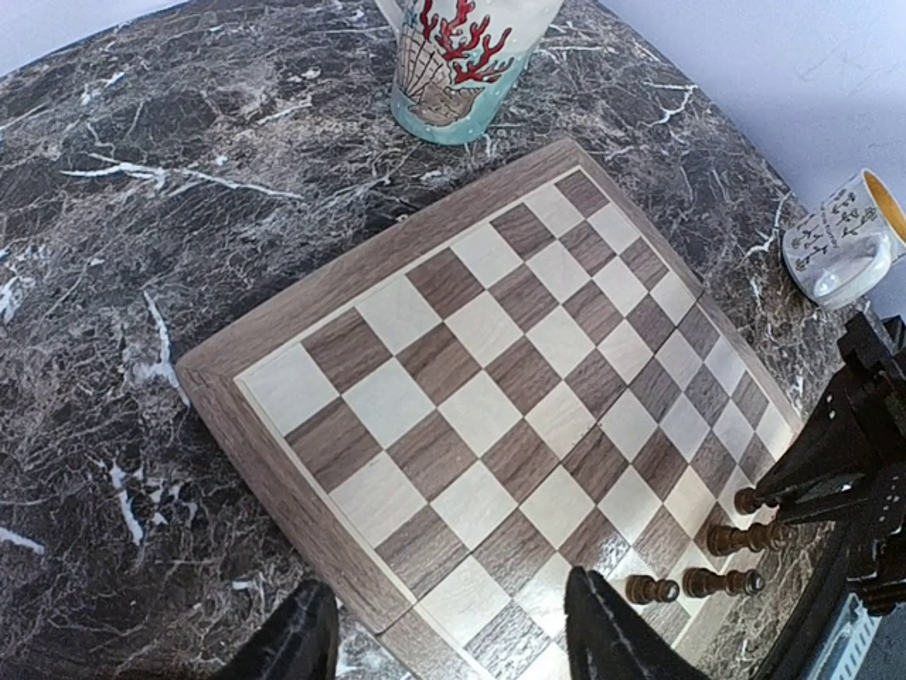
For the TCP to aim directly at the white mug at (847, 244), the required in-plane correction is 347 mm right and 37 mm up.
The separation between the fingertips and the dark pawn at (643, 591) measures 153 mm.
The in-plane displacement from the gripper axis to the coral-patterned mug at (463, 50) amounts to 9 mm right and 139 mm up.
